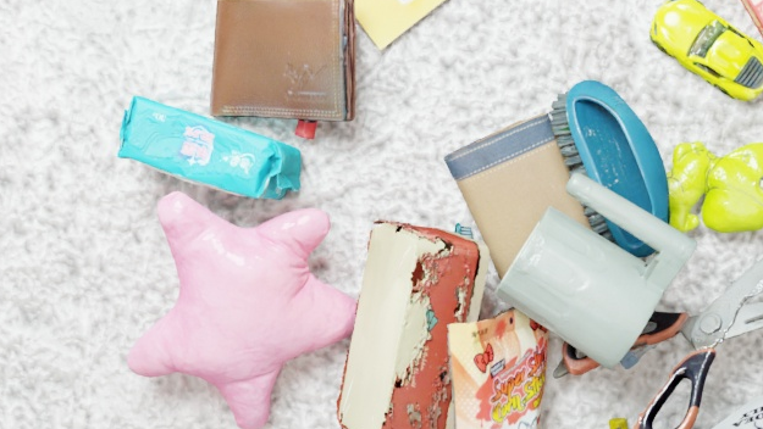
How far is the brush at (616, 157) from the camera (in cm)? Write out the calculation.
Opposite edges: (581, 81), (648, 255)
Physical span across the line of sight: about 14.3 cm
Apparent span = sqrt((648 - 581)^2 + (255 - 81)^2) = 186 px
Focal length: about 1120 px
Distance = focal length * physical span / apparent span = 1120 * 14.3 / 186 = 86.1 cm
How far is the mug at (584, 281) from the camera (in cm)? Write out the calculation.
Opposite edges: (636, 204), (553, 334)
Physical span across the line of sight: about 11.3 cm
Apparent span = sqrt((636 - 553)^2 + (334 - 204)^2) = 154 px
Distance = focal length * physical span / apparent span = 1120 * 11.3 / 154 = 82.2 cm
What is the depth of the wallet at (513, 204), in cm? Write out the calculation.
Opposite edges: (447, 156), (503, 276)
Physical span across the line of sight: about 10.5 cm
Apparent span = sqrt((503 - 447)^2 + (276 - 156)^2) = 132 px
Distance = focal length * physical span / apparent span = 1120 * 10.5 / 132 = 89.1 cm
